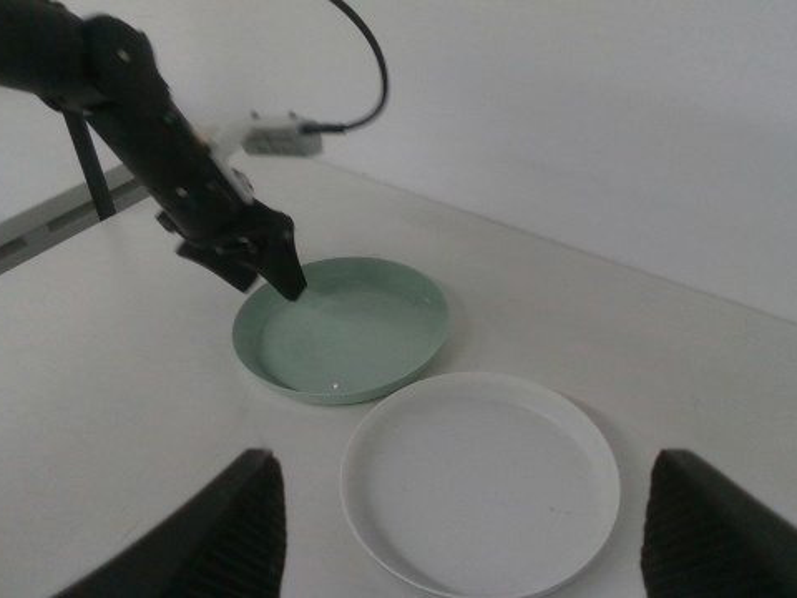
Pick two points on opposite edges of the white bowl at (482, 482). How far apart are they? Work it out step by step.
Real size ~ 18.7 cm
Edge pixels: (341, 485), (620, 485)
Size in the image = 620 - 341 = 279 px
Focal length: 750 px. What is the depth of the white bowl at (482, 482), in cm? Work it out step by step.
Distance from the camera = focal length * real size / size in the image = 750 * 18.7 / 279 = 50.3 cm
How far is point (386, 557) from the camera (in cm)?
46.6
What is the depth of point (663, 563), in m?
0.11
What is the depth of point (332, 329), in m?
0.66
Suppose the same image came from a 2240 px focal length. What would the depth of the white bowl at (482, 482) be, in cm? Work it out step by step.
Distance from the camera = focal length * real size / size in the image = 2240 * 18.7 / 279 = 150.1 cm
